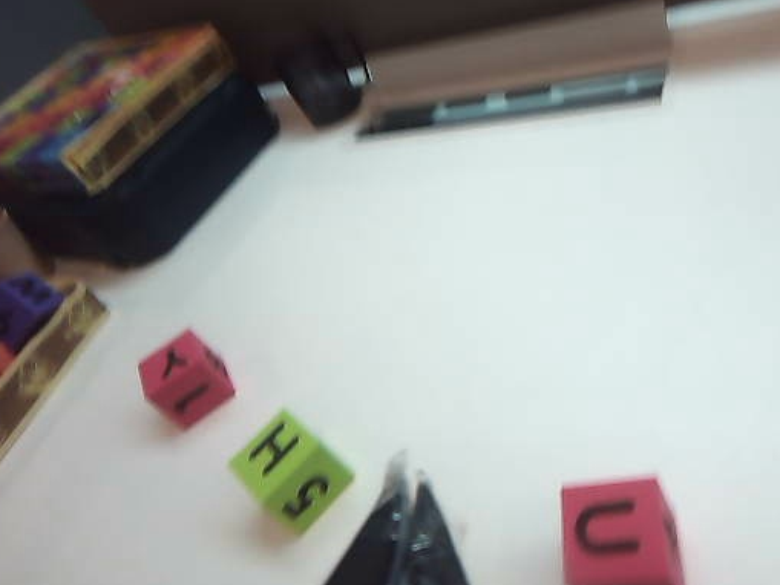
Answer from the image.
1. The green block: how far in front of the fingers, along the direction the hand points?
~23.2cm
